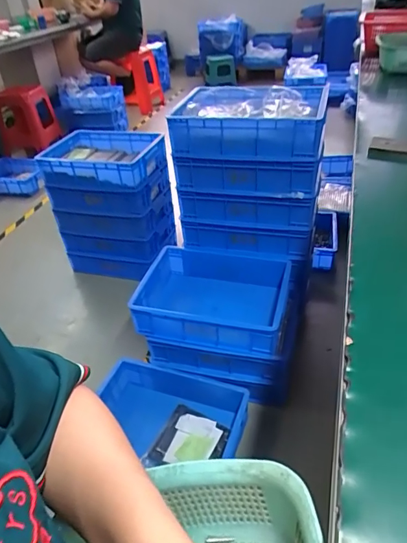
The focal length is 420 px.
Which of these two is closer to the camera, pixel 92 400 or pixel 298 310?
pixel 92 400

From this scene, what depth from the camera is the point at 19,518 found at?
197 mm

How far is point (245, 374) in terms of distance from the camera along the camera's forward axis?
3.755 feet

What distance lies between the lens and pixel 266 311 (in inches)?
51.97

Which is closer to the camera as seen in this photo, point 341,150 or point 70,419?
point 70,419

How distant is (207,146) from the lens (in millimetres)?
1109

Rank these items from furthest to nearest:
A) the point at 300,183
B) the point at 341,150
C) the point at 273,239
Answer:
the point at 341,150 > the point at 273,239 > the point at 300,183

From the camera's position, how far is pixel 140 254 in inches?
62.91

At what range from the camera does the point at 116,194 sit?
1.475 m

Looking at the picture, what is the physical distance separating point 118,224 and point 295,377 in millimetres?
827

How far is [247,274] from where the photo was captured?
1296 millimetres

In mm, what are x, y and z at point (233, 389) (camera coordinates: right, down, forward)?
(81, 316, 1118)

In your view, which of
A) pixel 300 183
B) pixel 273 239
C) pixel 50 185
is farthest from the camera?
pixel 50 185

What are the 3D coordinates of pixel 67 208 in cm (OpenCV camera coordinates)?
(-51.5, -24.0, 157.9)

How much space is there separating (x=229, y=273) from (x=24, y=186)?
1.504m

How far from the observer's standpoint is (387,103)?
108.2 centimetres

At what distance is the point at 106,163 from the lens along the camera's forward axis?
139.8 cm

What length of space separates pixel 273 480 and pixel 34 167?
239.0 centimetres

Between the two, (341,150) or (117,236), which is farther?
(341,150)

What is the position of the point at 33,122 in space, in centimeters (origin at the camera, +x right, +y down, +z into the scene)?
(-107.3, -94.3, 262.7)

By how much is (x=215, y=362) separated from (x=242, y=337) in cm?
14.1

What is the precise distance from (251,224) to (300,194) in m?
0.171

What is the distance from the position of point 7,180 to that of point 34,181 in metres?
0.179
